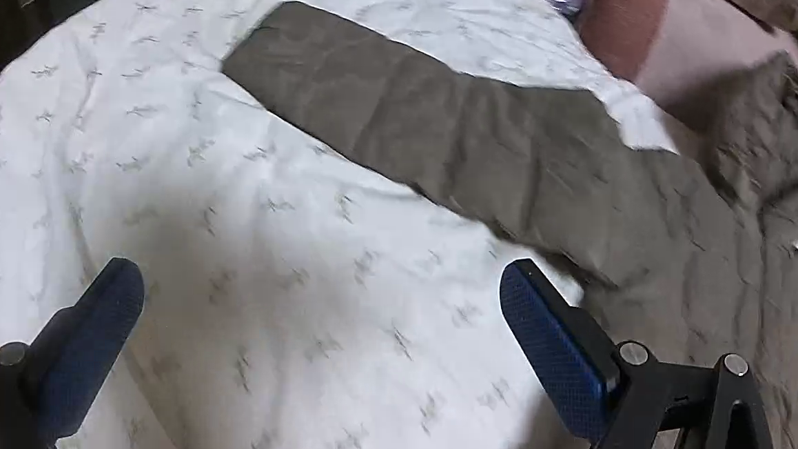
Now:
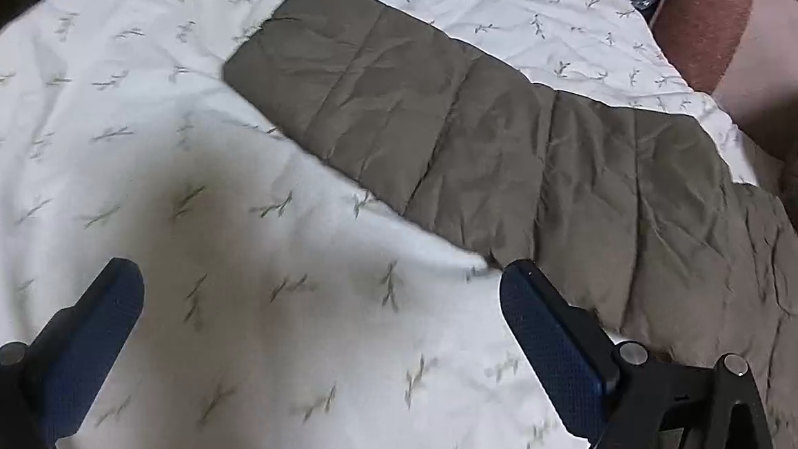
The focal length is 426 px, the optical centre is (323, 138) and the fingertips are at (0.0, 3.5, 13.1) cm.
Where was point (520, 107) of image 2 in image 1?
[442, 88]
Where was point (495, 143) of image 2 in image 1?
[420, 111]
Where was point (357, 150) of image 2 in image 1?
[318, 115]
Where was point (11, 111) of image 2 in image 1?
[56, 94]
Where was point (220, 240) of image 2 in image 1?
[222, 175]
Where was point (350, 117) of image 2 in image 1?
[313, 94]
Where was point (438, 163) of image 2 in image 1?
[376, 124]
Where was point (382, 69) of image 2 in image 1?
[337, 62]
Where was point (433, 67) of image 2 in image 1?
[374, 61]
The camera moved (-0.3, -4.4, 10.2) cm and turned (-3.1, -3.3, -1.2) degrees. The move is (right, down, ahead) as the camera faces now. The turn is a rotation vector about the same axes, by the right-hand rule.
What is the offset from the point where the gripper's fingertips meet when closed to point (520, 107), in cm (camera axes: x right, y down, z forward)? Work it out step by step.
Same point in image 1: (442, 88)
Lens distortion: too large to triangulate
Depth by eye ≈ 27.2 cm
Right of the camera ≈ 13.7 cm
Down from the camera ≈ -2.2 cm
From the fingertips = (right, down, depth) - fingertips = (13.7, -2.2, 27.2) - (0.0, 3.5, 13.1) = (13.7, -5.7, 14.1) cm
Would closing now pinch that exact spot? no
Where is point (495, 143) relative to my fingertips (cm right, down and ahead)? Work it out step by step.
Same point in image 1: (420, 111)
Lens distortion: small
Without the rotation = (420, 111) rotated by (3.1, 3.3, 1.2) degrees = (448, 90)
Shift in y = 90 - 143 = -53 px
Pixels from centre = 90 - 138 = -48 px
Depth = (focal length * move down - pixels from centre * move ahead) / shift = (426 * (-4.4) - (-48) * 10.2) / (-53) = (-1874.4 - (-489.6)) / (-53) = -1384.8 / (-53) = 26.1 cm
Right of the camera ≈ 11.2 cm
Down from the camera ≈ 0.3 cm
From the fingertips = (right, down, depth) - fingertips = (11.2, 0.3, 26.1) - (0.0, 3.5, 13.1) = (11.2, -3.2, 13.0) cm
Would closing now pinch that exact spot? no
